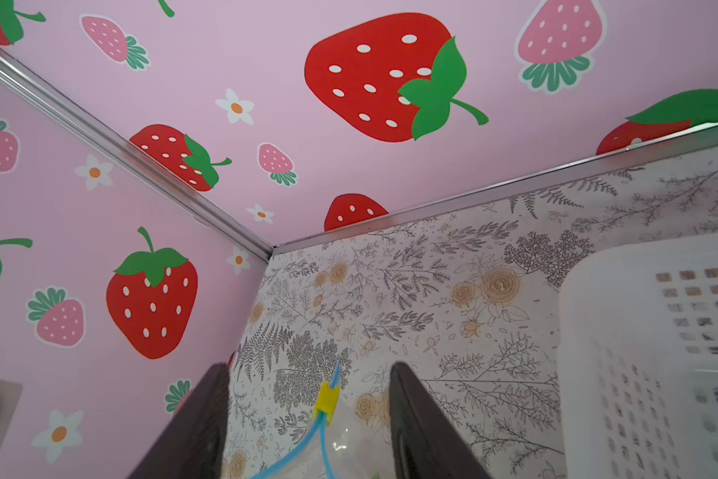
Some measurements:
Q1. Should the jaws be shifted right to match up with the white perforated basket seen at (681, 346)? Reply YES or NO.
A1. YES

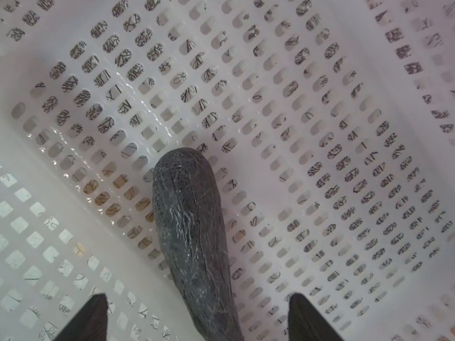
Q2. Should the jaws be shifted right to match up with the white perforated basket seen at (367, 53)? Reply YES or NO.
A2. YES

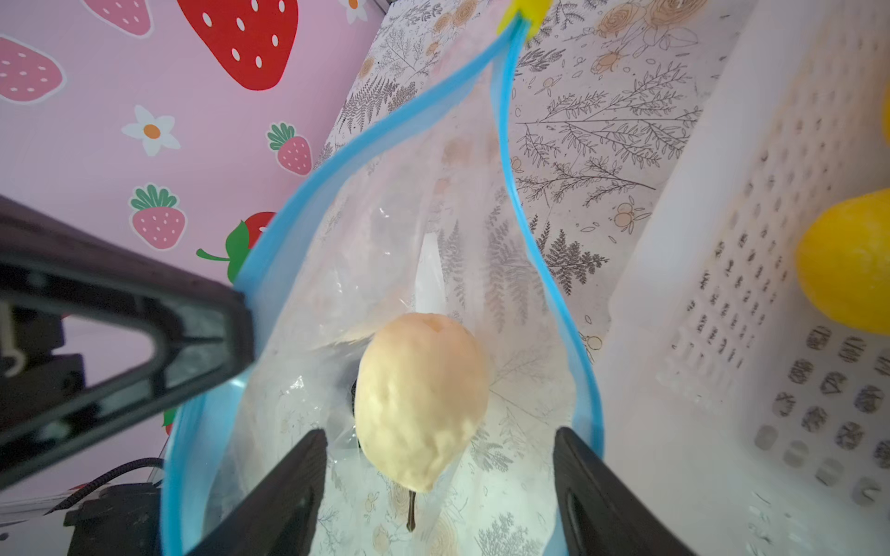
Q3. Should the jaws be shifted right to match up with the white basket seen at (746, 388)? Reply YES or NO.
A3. YES

